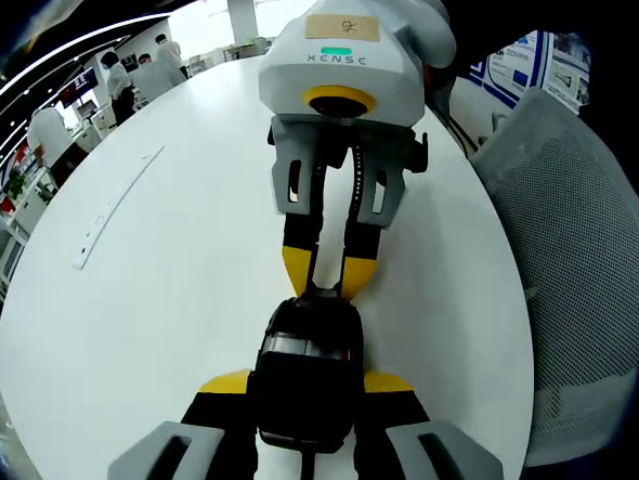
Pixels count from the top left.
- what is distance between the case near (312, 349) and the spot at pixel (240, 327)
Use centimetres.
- 11.0 centimetres.
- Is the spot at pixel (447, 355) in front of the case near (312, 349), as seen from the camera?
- No.
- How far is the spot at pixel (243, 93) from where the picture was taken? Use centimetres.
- 54.7 centimetres.
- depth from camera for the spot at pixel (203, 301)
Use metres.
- 0.180 metres.
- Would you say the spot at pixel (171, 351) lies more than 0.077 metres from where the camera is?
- Yes.
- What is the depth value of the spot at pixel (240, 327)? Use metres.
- 0.166 metres.
